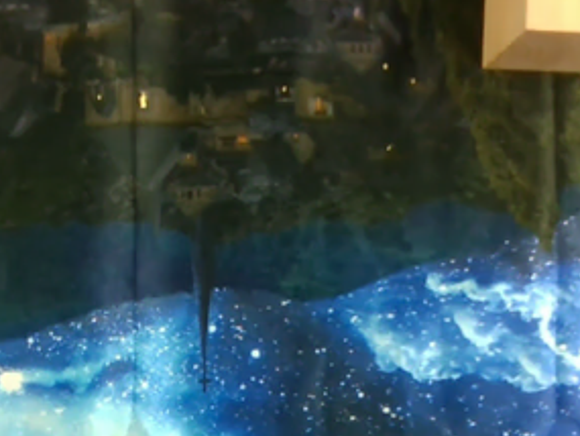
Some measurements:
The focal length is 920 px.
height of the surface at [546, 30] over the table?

5.8 cm

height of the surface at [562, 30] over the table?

5.8 cm

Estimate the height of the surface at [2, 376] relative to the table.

0.0 cm

